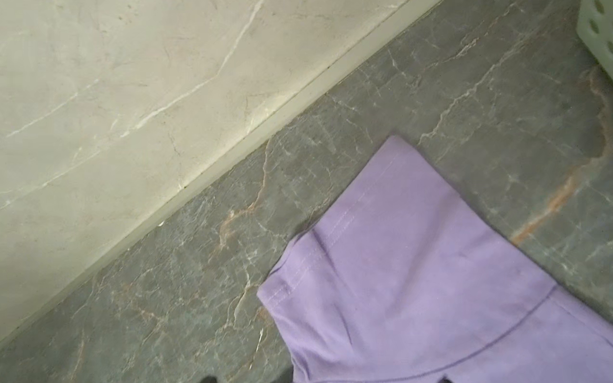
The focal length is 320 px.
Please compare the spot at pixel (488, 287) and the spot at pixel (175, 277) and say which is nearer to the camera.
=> The spot at pixel (488, 287)
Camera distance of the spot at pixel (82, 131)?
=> About 28.6cm
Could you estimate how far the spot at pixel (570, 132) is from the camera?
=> About 17.8cm
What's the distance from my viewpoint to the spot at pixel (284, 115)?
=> About 30.9cm
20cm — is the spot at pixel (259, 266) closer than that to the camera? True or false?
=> False
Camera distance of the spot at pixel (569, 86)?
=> About 18.3cm
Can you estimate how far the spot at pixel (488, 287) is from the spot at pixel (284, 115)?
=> About 21.5cm
